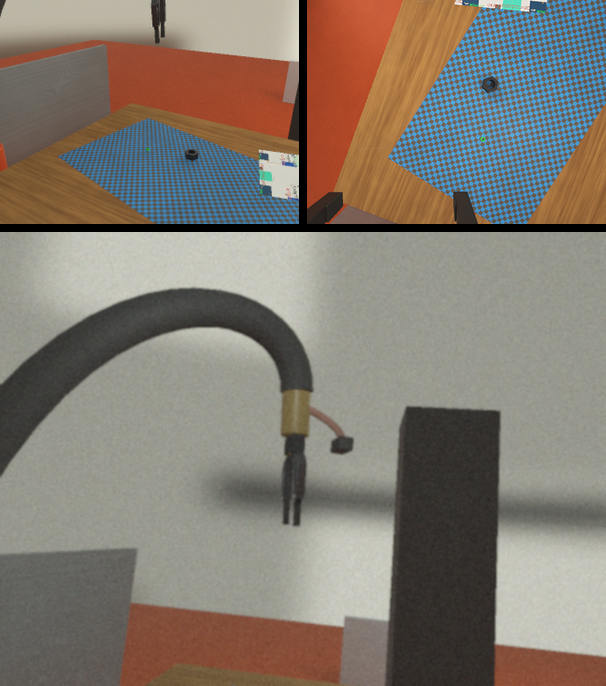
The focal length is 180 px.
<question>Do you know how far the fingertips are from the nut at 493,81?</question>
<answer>approx. 33.5 centimetres</answer>
